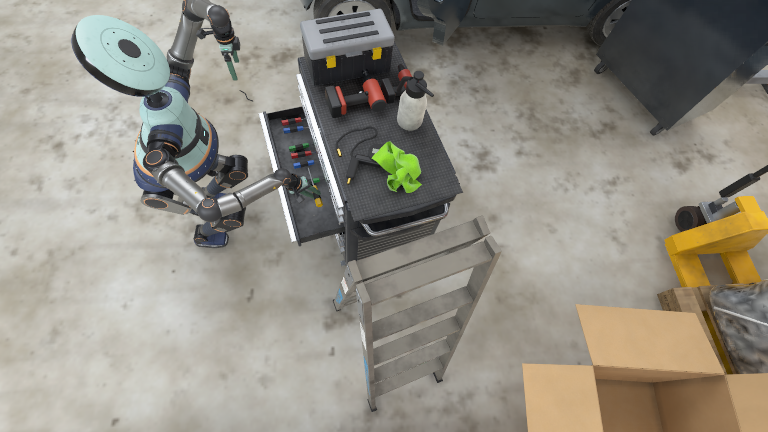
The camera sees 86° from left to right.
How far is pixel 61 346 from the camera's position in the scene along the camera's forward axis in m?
2.169

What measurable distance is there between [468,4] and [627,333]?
2.319m

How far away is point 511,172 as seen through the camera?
2.861 m

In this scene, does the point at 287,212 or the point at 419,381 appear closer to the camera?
the point at 287,212

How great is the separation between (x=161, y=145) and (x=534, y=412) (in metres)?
1.880

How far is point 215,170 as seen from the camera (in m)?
2.221

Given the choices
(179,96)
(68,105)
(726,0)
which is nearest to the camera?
(179,96)

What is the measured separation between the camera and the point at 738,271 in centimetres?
256.9

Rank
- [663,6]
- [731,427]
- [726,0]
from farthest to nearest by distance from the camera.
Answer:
[663,6], [726,0], [731,427]

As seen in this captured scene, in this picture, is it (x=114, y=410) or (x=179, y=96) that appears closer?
(x=179, y=96)

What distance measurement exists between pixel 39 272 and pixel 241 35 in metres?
2.113

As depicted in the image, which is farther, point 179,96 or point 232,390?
point 232,390

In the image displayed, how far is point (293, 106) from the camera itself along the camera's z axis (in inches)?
116.64

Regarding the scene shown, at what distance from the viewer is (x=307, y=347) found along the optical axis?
89.00 inches

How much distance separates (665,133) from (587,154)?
698mm

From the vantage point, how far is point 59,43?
9.998ft

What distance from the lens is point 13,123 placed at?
2726 mm

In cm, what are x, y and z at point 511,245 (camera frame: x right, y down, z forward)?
(80.9, 18.7, 262.1)

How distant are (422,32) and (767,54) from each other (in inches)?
88.13

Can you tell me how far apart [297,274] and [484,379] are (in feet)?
3.956

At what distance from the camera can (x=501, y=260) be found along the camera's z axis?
8.435 feet

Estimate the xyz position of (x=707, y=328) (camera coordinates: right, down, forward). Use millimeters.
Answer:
(1826, 635, 2332)

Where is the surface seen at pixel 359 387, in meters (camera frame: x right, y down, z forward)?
(-0.130, 0.911, 2.194)
